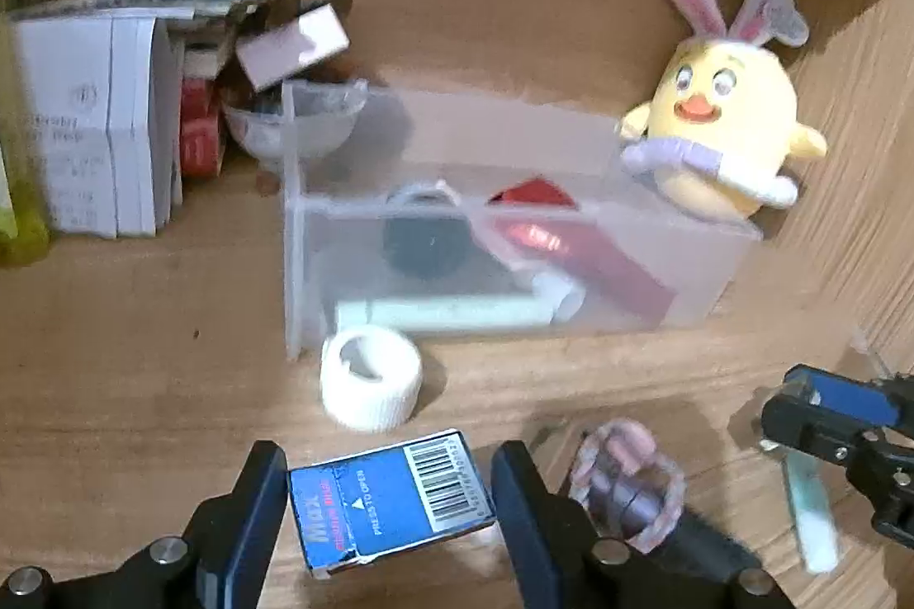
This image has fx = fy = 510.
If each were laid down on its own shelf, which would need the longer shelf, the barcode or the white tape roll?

the white tape roll

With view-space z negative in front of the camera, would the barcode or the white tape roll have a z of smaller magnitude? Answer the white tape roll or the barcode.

the barcode

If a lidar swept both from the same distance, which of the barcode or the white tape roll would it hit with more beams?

the white tape roll

